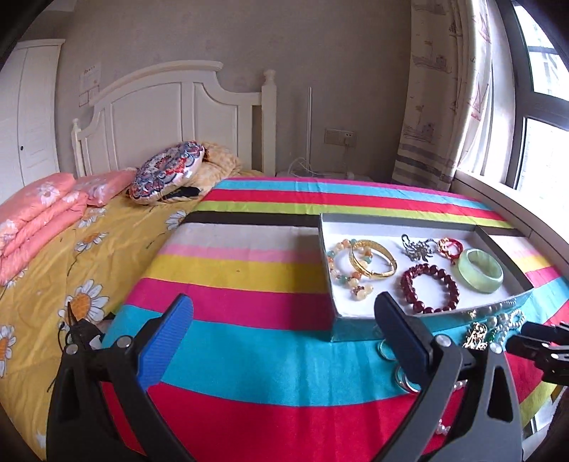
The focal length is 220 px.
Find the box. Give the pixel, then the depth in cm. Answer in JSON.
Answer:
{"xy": [352, 325], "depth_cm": 14.5}

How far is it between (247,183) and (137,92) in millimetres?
1136

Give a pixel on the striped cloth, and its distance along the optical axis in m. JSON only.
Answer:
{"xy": [249, 270], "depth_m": 0.233}

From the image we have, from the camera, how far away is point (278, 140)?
1.08 m

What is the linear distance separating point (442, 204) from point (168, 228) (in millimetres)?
785

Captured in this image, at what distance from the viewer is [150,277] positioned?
0.702ft

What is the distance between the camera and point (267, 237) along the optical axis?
292 mm

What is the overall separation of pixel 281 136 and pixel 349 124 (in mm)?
372

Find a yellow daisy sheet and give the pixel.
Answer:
[71,256]

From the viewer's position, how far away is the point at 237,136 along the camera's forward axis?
1051 mm

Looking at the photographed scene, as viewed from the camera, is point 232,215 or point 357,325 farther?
point 232,215

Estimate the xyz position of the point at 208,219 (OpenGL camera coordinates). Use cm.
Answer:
(-12.0, 2.5, -33.9)

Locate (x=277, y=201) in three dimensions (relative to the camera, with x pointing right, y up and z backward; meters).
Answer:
(-0.011, 0.060, -0.401)

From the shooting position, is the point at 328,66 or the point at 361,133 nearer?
the point at 328,66

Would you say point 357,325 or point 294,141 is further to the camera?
point 294,141

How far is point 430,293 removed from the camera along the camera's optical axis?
19.2cm

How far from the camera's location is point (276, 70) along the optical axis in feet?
2.94

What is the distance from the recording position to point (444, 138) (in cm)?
66.5

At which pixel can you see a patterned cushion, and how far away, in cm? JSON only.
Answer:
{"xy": [167, 171], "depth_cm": 72.3}

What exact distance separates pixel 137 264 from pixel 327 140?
104.0cm

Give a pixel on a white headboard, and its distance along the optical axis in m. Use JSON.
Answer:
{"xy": [171, 117], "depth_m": 0.981}

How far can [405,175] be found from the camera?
0.85 m
